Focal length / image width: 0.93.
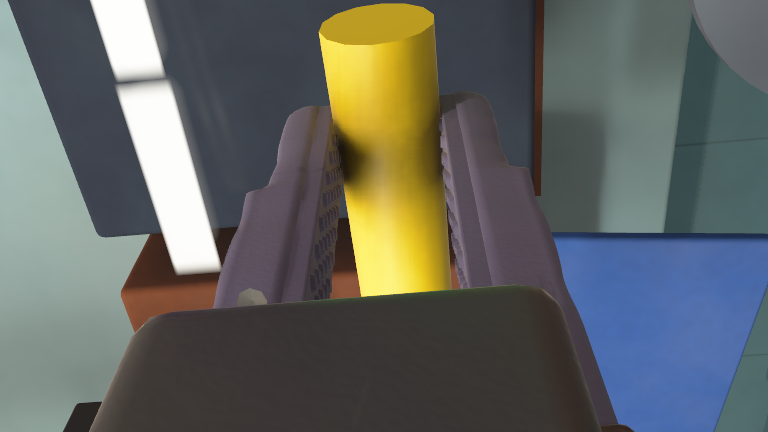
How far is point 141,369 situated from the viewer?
0.05 m

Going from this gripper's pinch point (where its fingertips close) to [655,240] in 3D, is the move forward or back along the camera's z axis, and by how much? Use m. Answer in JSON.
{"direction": "forward", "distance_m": 0.102}

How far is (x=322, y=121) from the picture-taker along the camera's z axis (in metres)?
0.16

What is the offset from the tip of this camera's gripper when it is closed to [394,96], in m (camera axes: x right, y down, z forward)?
(0.001, -0.004, -0.024)

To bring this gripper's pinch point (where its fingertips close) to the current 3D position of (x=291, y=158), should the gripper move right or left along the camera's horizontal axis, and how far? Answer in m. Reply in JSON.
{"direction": "left", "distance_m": 0.020}

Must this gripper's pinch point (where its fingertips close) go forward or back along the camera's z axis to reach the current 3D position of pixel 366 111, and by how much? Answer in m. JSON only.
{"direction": "back", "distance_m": 0.022}

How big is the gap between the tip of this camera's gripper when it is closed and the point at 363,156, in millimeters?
17

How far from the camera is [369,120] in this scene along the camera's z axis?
14.7 cm

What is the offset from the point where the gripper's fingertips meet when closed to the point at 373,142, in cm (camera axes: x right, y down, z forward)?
(-0.4, 0.4, -1.8)

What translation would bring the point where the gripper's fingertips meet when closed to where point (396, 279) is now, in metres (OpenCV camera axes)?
(0.002, 0.035, 0.003)

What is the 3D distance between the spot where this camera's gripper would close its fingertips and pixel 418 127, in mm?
19

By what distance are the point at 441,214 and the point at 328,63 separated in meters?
0.04

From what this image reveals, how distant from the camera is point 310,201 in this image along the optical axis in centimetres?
12.7

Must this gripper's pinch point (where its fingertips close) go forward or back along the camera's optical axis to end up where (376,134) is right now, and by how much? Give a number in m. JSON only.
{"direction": "back", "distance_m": 0.019}

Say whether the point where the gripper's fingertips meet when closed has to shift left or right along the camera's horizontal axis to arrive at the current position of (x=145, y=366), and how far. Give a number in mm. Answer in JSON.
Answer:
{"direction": "left", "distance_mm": 17}

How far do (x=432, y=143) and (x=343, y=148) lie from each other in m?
0.02

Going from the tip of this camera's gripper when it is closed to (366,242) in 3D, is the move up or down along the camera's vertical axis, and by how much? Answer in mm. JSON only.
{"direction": "down", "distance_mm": 26}

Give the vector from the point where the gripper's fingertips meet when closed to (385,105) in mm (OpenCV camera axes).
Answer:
(-1, -3, -23)

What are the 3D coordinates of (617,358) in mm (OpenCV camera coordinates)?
(99, 60, 302)

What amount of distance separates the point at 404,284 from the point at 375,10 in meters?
0.06
